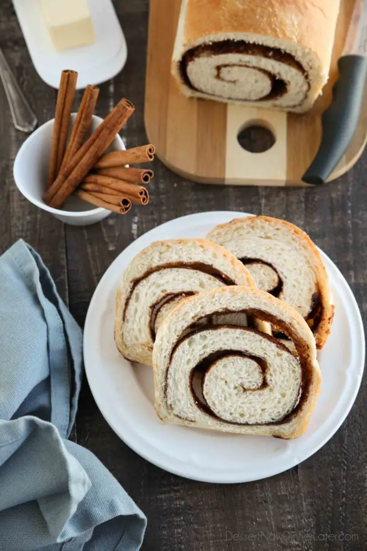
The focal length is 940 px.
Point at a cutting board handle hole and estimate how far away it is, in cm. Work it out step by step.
Location: (256, 136)
Endpoints: (237, 136), (275, 137)
Span in the image = sqrt((275 - 237)^2 + (137 - 136)^2) = 38 px
True span: about 3.0 cm
Depth = focal length * true span / span in the image = 940 * 3.0 / 38 = 74.2 cm
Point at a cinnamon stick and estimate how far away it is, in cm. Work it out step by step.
Location: (61, 122)
Endpoints: (50, 184), (69, 71)
Span in the image = sqrt((69 - 50)^2 + (184 - 71)^2) = 115 px
True span: about 8.2 cm
Depth = focal length * true span / span in the image = 940 * 8.2 / 115 = 67.0 cm
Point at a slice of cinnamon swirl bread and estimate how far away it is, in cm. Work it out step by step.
Location: (235, 366)
Endpoints: (154, 344), (318, 389)
Span in the image = sqrt((318 - 154)^2 + (389 - 344)^2) = 170 px
True span: about 11.2 cm
Depth = focal length * true span / span in the image = 940 * 11.2 / 170 = 61.9 cm
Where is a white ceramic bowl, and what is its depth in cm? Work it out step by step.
Location: (38, 176)
Endpoints: (27, 138), (87, 225)
Span in the image = sqrt((87 - 27)^2 + (225 - 138)^2) = 106 px
True span: about 7.6 cm
Depth = focal length * true span / span in the image = 940 * 7.6 / 106 = 67.4 cm
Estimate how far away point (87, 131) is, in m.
0.683
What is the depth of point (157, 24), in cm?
74.5
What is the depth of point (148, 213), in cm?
72.6
